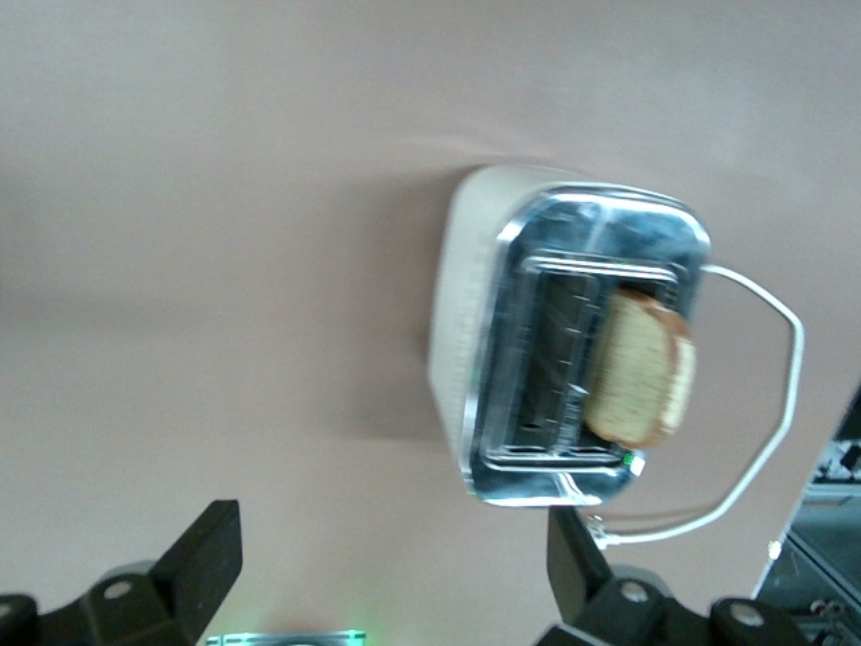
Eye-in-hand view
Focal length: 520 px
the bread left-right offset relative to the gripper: right: 15.1 centimetres
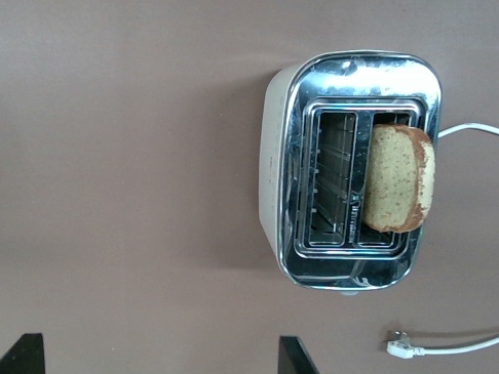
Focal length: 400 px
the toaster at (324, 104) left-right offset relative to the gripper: right: 14.0 centimetres
